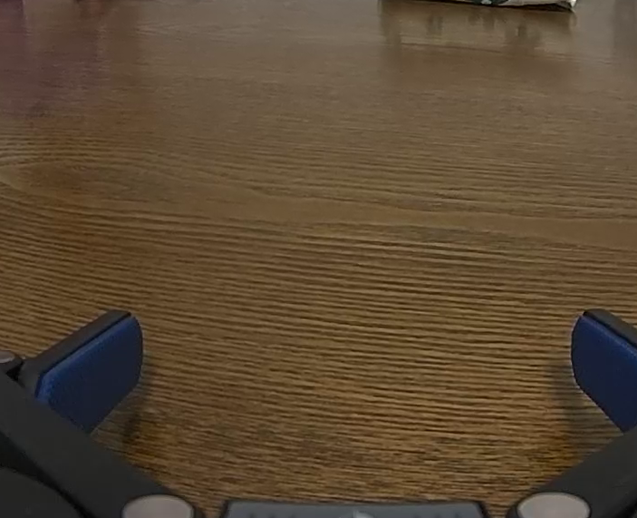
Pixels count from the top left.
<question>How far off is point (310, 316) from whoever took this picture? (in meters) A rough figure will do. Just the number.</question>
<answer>0.19</answer>
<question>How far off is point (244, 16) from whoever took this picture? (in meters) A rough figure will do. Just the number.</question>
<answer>0.47</answer>
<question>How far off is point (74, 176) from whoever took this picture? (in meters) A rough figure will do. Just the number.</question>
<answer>0.26</answer>
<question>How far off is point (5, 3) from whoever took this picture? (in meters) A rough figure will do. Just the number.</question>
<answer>0.53</answer>
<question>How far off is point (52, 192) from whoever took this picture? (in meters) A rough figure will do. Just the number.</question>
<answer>0.25</answer>
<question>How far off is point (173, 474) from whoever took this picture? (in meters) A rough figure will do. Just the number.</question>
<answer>0.14</answer>
